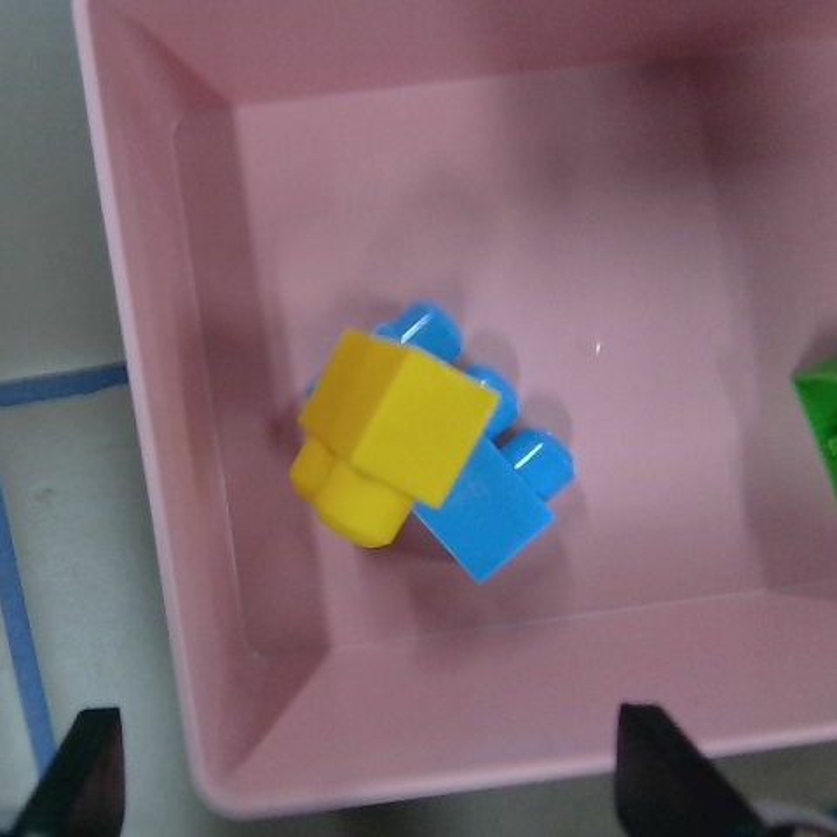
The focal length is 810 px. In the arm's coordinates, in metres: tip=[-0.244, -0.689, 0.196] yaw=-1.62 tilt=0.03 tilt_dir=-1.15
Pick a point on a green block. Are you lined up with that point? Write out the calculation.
Green block: pixel (832, 387)
Where the gripper would land: (330, 511)
Offset right in the image ≈ 0.212 m
Offset up in the image ≈ 0.052 m
Image right, in the arm's axes = (cos(yaw), sin(yaw)) = (cos(-1.62), sin(-1.62)) = (-0.049, -0.999)
Image up, in the arm's axes = (-sin(yaw), cos(yaw)) = (0.999, -0.049)
Move = offset right × image right + offset up × image up = 0.212 × (-0.049, -0.999) + 0.052 × (0.999, -0.049) = (0.042, -0.214) m
Target = tip + move = (-0.244, -0.689) + (0.042, -0.214) = (-0.202, -0.903) m
Distance to move = √(0.042² + (-0.214)²) = 0.218 m
Lined up (within 0.02 m)? 0.218 ≥ 0.02, so no
